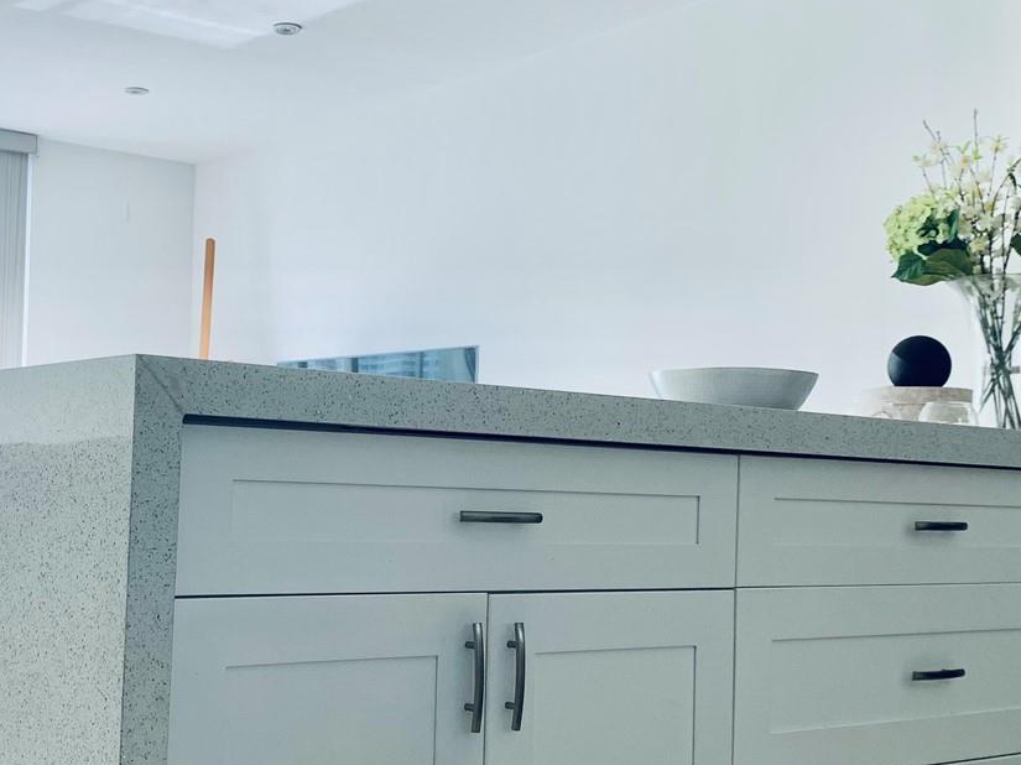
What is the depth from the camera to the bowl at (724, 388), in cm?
255.8
